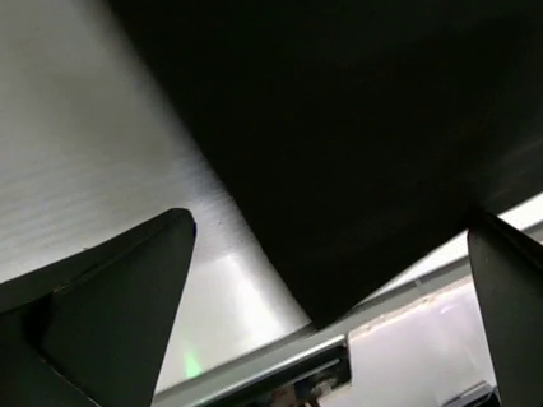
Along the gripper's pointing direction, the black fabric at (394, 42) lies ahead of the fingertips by 3.4 cm.
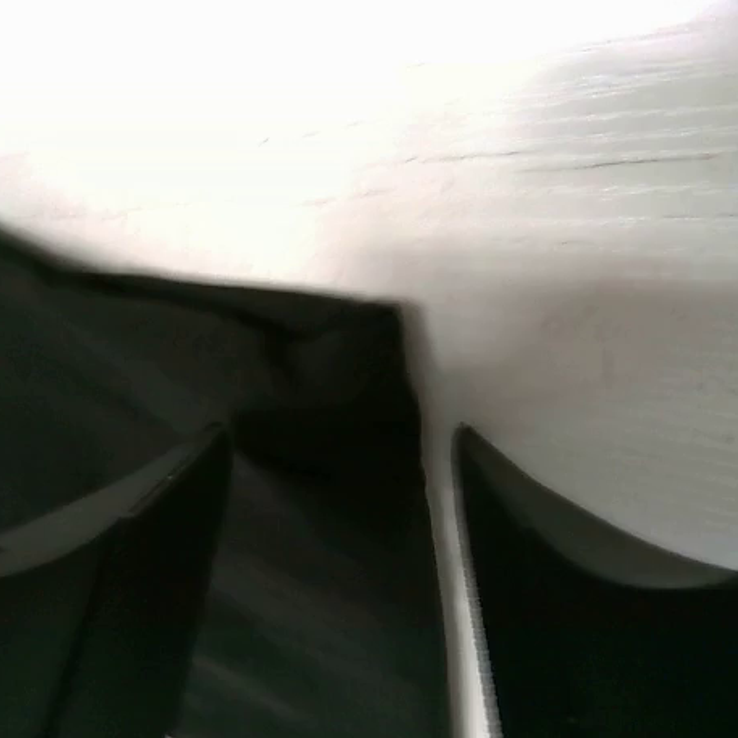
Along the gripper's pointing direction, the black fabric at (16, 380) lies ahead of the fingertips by 3.8 cm.
